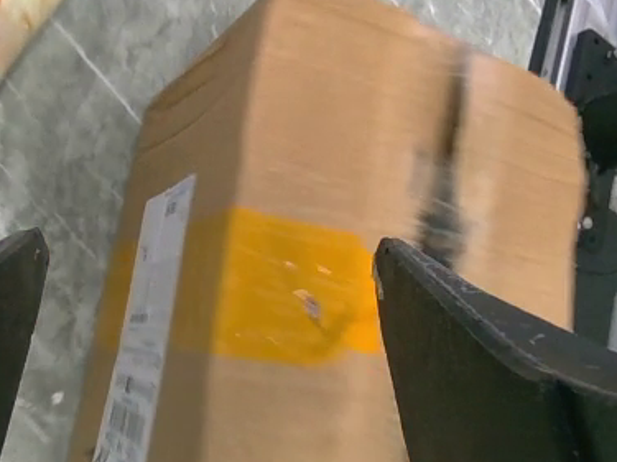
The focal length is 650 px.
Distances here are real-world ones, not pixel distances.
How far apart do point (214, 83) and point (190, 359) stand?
11.3 centimetres

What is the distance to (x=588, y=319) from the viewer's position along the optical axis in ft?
1.859

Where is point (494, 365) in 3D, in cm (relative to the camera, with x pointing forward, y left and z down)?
(8.7, -2.3, 1.7)

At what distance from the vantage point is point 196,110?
0.278 meters

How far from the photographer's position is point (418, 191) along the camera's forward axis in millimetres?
251

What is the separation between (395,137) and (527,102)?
2.86 inches

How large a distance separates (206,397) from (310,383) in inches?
1.44

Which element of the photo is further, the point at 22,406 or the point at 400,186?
the point at 22,406

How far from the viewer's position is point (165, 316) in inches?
9.85

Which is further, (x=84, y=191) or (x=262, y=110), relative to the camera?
(x=84, y=191)

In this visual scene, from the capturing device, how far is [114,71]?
373mm

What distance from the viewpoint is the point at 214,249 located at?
0.218 metres

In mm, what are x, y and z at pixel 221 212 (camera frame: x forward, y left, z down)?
(220, 30, -6)

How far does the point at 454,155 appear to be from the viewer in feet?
0.857

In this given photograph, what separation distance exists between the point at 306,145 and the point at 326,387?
0.271 feet

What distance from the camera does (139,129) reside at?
14.91 inches

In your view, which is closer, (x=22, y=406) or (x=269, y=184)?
(x=269, y=184)

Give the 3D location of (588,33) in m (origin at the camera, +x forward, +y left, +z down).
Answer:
(0.602, -0.254, -0.181)

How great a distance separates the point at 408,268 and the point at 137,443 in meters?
0.165

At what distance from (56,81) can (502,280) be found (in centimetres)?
26.0

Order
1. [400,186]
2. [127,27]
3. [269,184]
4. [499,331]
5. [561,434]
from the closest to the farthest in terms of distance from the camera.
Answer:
[561,434], [499,331], [269,184], [400,186], [127,27]

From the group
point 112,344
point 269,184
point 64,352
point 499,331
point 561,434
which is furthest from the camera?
point 64,352

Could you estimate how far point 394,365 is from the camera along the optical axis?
5.49 inches
